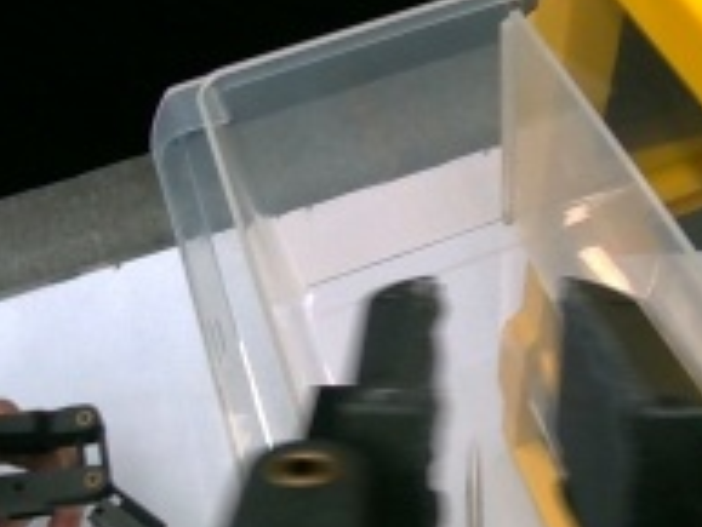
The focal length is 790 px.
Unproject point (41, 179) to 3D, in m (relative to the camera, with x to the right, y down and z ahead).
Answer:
(-0.470, -0.127, 1.256)

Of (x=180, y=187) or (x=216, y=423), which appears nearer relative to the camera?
(x=180, y=187)

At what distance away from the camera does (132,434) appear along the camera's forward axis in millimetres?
441

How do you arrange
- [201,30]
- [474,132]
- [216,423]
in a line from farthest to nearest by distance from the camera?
[201,30]
[216,423]
[474,132]

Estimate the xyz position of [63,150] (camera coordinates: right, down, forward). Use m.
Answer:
(-0.424, -0.167, 1.218)

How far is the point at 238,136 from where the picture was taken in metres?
0.170

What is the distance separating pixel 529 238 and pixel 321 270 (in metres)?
0.057

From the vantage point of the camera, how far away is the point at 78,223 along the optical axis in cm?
128.6

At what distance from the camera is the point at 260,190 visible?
7.22 inches

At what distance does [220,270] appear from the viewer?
0.141 metres

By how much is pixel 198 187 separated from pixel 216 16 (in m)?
0.978

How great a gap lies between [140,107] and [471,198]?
41.04 inches

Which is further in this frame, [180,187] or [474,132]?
[474,132]

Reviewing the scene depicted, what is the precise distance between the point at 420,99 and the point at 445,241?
55 millimetres

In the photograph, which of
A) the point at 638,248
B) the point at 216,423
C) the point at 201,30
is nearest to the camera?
the point at 638,248

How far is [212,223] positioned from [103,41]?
1.003 m

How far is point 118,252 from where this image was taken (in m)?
1.241

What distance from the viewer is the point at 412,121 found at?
0.182 meters

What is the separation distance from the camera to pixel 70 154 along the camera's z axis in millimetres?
1227

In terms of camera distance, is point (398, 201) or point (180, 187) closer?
point (180, 187)

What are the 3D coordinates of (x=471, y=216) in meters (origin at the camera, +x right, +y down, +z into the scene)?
(0.033, -0.013, 0.218)

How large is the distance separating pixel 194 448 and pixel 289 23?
79.9 cm

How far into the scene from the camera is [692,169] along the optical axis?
0.226m
